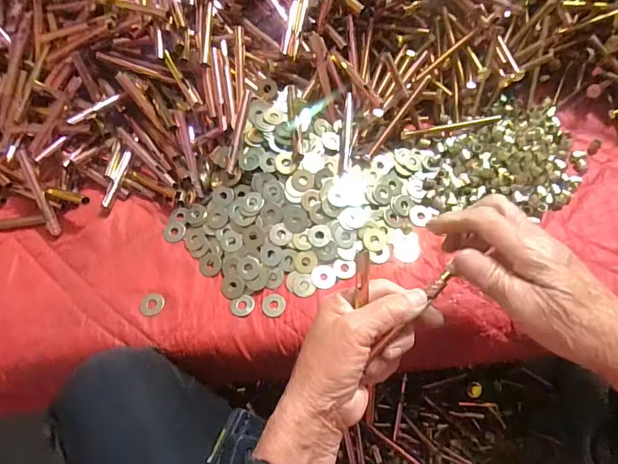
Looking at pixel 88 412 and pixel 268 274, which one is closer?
pixel 88 412

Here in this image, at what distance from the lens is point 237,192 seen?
0.427 meters

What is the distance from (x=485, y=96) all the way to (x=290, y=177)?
0.784ft

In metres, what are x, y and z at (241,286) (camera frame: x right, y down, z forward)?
(-0.062, 0.050, 0.401)

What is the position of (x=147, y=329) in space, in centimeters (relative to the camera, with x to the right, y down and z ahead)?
(-14.5, 8.7, 38.8)

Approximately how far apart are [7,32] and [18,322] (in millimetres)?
313

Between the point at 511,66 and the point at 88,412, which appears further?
the point at 511,66

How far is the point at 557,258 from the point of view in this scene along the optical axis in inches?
10.38

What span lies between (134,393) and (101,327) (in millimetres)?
77

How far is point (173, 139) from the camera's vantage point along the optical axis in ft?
1.494

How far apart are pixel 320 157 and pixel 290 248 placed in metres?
0.096

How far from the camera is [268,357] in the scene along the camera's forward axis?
1.273ft

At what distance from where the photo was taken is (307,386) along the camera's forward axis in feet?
0.927

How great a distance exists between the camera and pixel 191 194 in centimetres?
44.3

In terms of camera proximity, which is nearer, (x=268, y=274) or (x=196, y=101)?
(x=268, y=274)

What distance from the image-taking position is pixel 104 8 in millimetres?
455

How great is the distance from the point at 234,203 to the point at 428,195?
19.1 cm

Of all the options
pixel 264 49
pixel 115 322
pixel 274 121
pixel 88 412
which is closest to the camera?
pixel 88 412

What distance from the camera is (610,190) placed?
0.421 metres

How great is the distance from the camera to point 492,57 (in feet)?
1.452

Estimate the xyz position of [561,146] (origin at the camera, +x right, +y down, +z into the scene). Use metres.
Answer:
(0.258, -0.088, 0.442)

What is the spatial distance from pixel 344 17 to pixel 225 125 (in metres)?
0.171

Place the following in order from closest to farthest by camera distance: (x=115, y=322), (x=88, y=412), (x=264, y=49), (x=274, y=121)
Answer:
1. (x=88, y=412)
2. (x=115, y=322)
3. (x=274, y=121)
4. (x=264, y=49)
